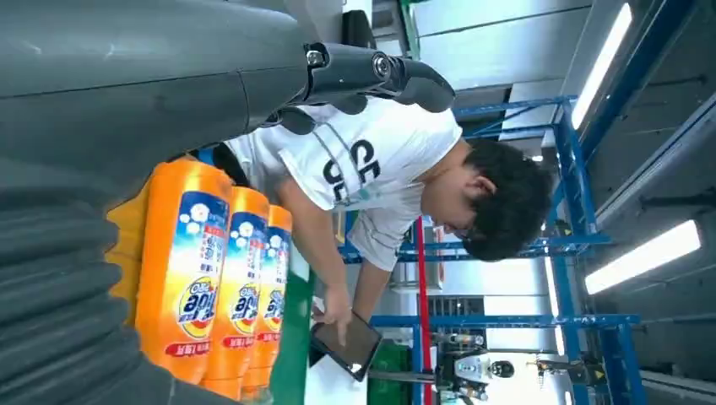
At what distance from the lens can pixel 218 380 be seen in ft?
1.35

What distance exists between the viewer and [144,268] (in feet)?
1.18

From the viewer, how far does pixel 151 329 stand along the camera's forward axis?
33.7 centimetres

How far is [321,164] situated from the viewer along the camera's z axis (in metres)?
0.62

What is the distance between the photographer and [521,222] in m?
0.65
